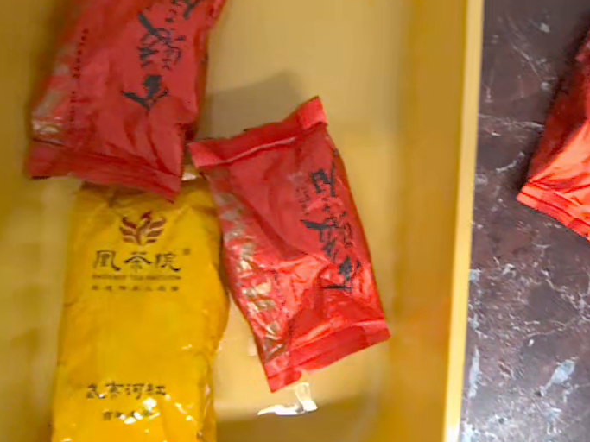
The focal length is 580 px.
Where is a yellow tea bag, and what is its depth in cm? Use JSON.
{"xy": [143, 318], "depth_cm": 20.3}
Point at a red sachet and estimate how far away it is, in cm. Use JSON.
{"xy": [115, 116], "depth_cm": 21.0}
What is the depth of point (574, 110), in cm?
26.0
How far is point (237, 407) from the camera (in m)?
0.245
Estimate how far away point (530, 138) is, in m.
0.276
